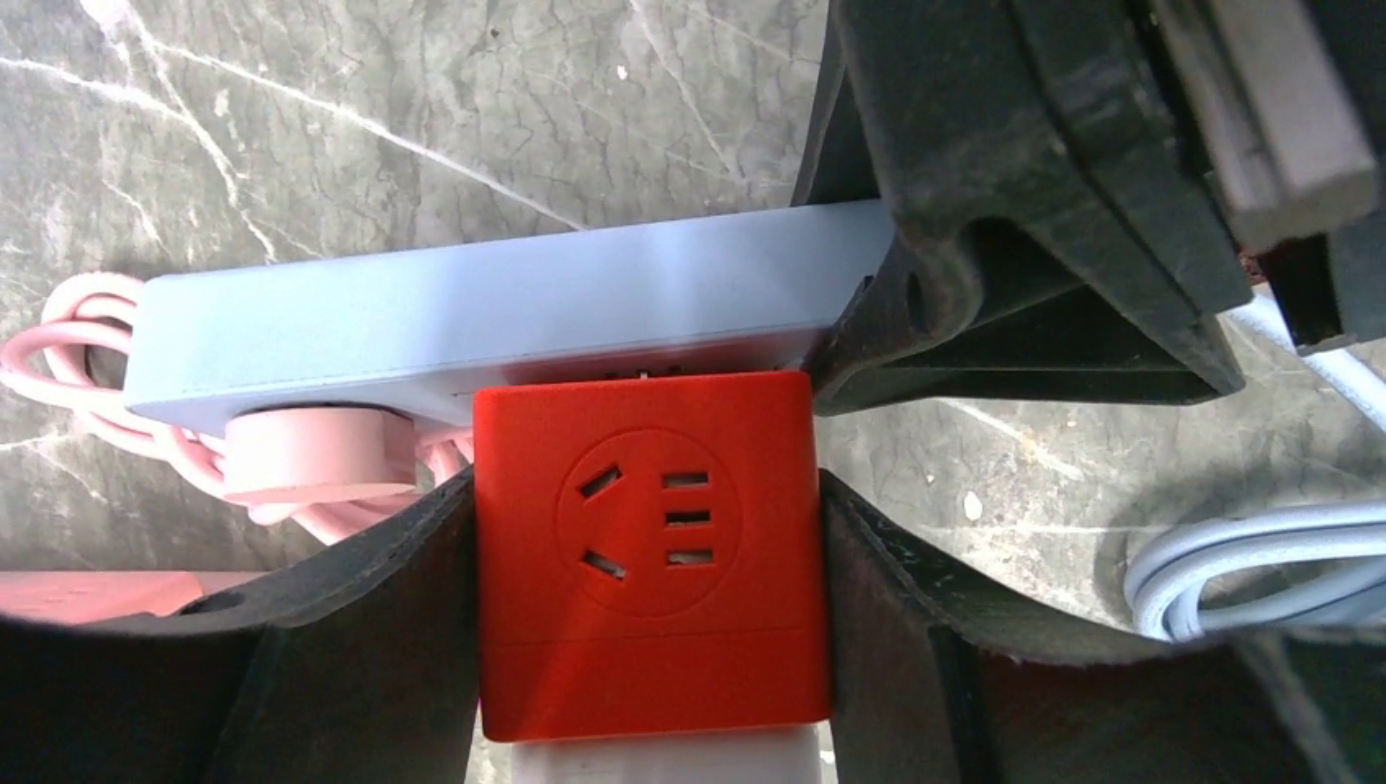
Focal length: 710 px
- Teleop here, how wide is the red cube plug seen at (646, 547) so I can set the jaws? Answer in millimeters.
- Roughly 56 mm
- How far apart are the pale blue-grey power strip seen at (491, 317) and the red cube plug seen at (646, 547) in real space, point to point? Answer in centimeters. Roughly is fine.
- Roughly 5 cm
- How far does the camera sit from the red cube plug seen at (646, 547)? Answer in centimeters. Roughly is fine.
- Roughly 12 cm
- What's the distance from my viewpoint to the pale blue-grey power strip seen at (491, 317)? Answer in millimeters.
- Roughly 129 mm
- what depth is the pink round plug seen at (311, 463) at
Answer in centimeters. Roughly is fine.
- Roughly 13 cm
